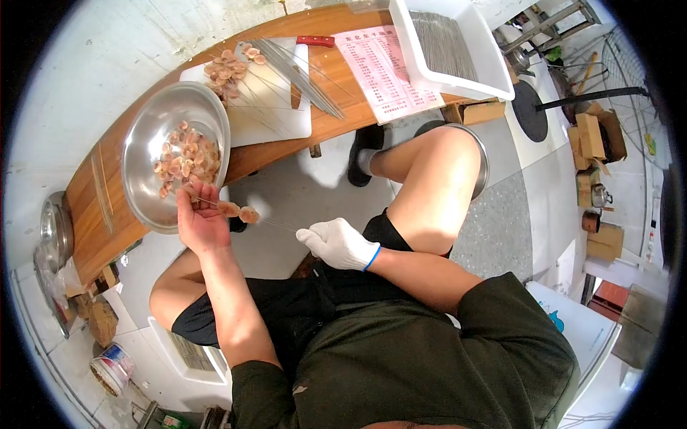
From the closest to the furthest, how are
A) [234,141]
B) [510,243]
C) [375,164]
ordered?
[234,141] → [375,164] → [510,243]

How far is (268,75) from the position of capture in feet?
1.395

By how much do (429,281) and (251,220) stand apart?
0.303 m

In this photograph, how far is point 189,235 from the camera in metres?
0.264

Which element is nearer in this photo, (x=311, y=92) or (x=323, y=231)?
(x=323, y=231)

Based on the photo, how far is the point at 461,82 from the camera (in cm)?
37.1

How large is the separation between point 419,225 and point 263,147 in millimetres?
365

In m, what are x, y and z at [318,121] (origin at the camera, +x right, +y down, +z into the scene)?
(-0.055, -0.221, 0.462)

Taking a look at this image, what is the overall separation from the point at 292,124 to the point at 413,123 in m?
0.543

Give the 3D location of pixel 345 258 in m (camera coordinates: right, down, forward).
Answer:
(0.004, 0.064, 0.361)

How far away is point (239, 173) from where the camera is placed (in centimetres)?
45.9

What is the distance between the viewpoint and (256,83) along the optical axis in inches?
16.63

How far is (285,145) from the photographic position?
462mm

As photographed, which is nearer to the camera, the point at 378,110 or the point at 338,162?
the point at 378,110

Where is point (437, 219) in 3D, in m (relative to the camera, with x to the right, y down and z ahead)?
(0.163, -0.001, 0.358)

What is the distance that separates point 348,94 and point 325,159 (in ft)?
1.082

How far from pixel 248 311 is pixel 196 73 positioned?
0.581 meters

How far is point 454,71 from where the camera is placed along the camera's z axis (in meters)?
0.475

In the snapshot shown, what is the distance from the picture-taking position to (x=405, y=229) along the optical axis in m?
0.393

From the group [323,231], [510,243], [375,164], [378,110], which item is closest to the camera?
[323,231]

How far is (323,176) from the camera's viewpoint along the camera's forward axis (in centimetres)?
78.6

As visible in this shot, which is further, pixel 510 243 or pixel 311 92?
pixel 510 243

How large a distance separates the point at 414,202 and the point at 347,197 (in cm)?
43.0
